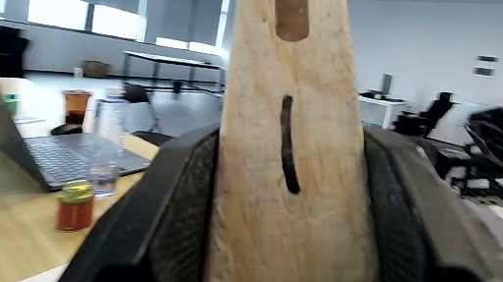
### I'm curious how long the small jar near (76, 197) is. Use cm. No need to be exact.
8cm.

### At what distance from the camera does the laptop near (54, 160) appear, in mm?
663mm.

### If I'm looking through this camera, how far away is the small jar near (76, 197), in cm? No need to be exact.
47cm.

